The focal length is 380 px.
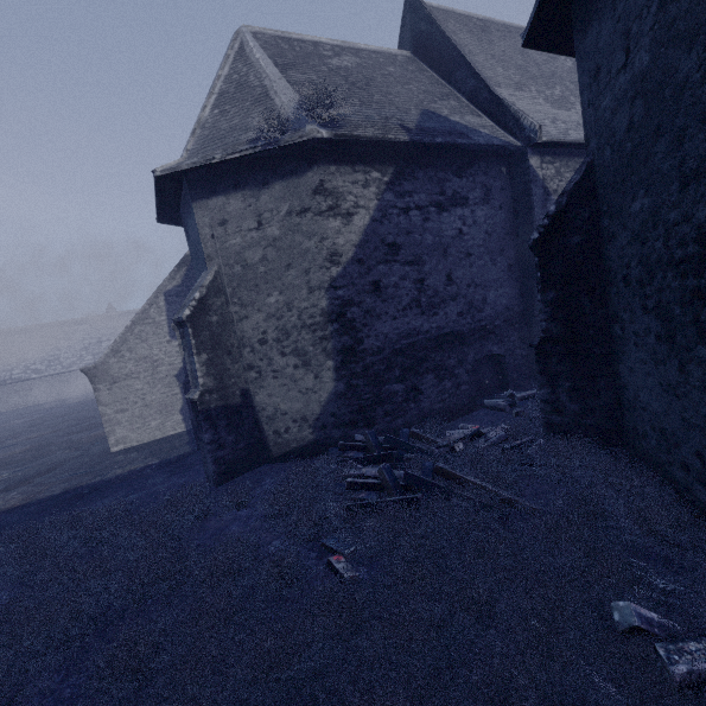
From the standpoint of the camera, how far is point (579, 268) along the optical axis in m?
6.31

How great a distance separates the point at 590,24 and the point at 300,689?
8.75 m

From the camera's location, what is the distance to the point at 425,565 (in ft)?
14.2

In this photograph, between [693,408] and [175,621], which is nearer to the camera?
[693,408]

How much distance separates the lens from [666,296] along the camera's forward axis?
4460 millimetres

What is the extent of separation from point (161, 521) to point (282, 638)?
408 cm

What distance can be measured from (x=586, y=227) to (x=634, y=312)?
1.69 metres

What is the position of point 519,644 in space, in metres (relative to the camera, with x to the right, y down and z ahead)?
(1.45, 2.56, 3.24)

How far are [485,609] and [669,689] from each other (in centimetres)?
151

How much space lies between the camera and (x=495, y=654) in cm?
322

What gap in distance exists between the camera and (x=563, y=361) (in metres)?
6.80

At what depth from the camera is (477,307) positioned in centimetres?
1061

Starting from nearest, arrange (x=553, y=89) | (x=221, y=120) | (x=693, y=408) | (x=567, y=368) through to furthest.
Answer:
(x=693, y=408), (x=567, y=368), (x=221, y=120), (x=553, y=89)

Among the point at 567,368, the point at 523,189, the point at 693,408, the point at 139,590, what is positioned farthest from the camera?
the point at 523,189

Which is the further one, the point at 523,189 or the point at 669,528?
the point at 523,189

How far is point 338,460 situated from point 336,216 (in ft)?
17.7

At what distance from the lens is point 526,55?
547 inches

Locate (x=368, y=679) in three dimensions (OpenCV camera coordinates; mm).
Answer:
(130, 2763, 3153)

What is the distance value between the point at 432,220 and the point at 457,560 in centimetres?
797

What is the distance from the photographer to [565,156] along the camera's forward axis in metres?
11.1

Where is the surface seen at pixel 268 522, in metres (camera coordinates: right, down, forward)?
(-1.50, 3.03, 6.73)

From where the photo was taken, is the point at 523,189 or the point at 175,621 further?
the point at 523,189

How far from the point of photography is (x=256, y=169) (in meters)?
8.72
